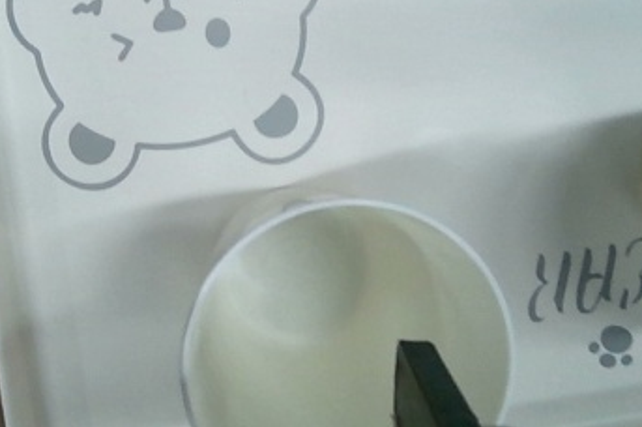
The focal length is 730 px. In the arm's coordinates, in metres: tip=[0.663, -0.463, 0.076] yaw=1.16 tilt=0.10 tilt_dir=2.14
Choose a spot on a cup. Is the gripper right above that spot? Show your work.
Cup: pixel (322, 279)
Where the gripper would land: (181, 379)
Offset right in the image ≈ 0.047 m
Offset up in the image ≈ 0.002 m
Image right, in the arm's axes = (cos(yaw), sin(yaw)) = (cos(1.16), sin(1.16)) = (0.399, 0.917)
Image up, in the arm's axes = (-sin(yaw), cos(yaw)) = (-0.917, 0.399)
Move = offset right · image right + offset up · image up = 0.047 · (0.399, 0.917) + 0.002 · (-0.917, 0.399) = (0.017, 0.044) m
Goal = tip + move = (0.663, -0.463) + (0.017, 0.044) = (0.680, -0.419) m
Length of the move = √(0.017² + 0.044²) = 0.047 m
Lined up (within 0.02 m)? 0.047 ≥ 0.02, so no
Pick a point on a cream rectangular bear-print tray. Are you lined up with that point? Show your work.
Cream rectangular bear-print tray: pixel (455, 21)
Where the gripper would land: (181, 379)
Offset right in the image ≈ 0.093 m
Offset up in the image ≈ 0.089 m
Image right, in the arm's axes = (cos(yaw), sin(yaw)) = (cos(1.16), sin(1.16)) = (0.399, 0.917)
Image up, in the arm's axes = (-sin(yaw), cos(yaw)) = (-0.917, 0.399)
Move = offset right · image right + offset up · image up = 0.093 · (0.399, 0.917) + 0.089 · (-0.917, 0.399) = (-0.045, 0.121) m
Goal = tip + move = (0.663, -0.463) + (-0.045, 0.121) = (0.618, -0.342) m
Length of the move = √((-0.045)² + 0.121²) = 0.129 m
Lined up (within 0.02 m)? 0.129 ≥ 0.02, so no
